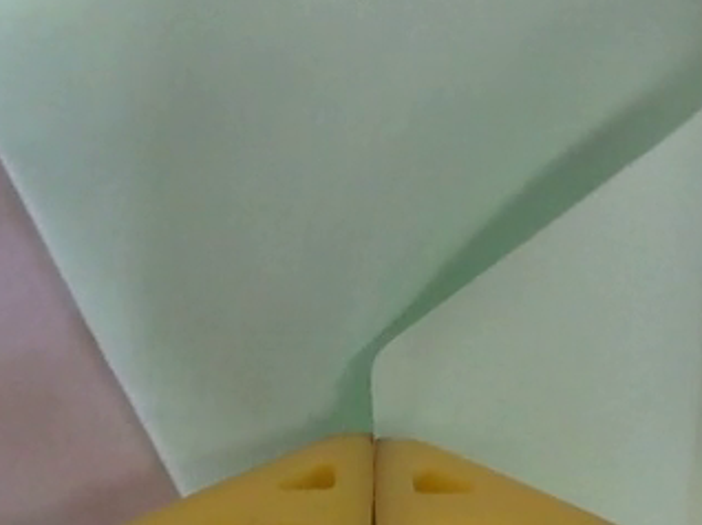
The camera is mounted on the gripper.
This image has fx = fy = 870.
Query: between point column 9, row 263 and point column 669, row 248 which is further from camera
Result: point column 669, row 248
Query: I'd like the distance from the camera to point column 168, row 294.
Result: approx. 10.0 cm
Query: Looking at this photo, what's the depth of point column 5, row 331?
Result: approx. 9.3 cm
